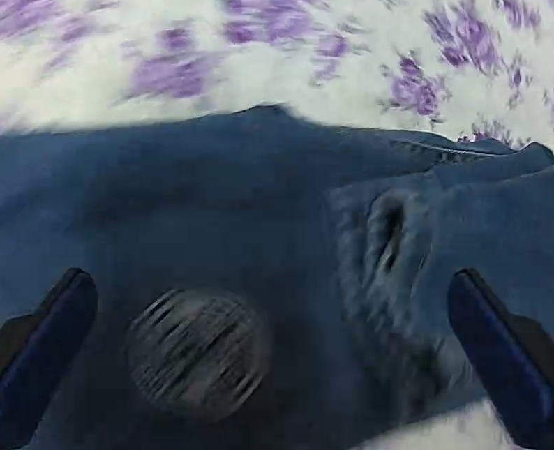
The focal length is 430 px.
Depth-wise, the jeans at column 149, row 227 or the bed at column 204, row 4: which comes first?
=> jeans
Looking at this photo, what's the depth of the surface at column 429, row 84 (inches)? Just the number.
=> 10.3
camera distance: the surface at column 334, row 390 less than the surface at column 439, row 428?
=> Yes
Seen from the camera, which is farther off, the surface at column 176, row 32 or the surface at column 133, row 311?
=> surface at column 176, row 32
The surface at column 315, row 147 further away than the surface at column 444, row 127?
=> No
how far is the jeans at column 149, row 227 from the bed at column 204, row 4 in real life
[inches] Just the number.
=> 5.5
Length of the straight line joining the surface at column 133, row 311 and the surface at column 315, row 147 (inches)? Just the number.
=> 4.2
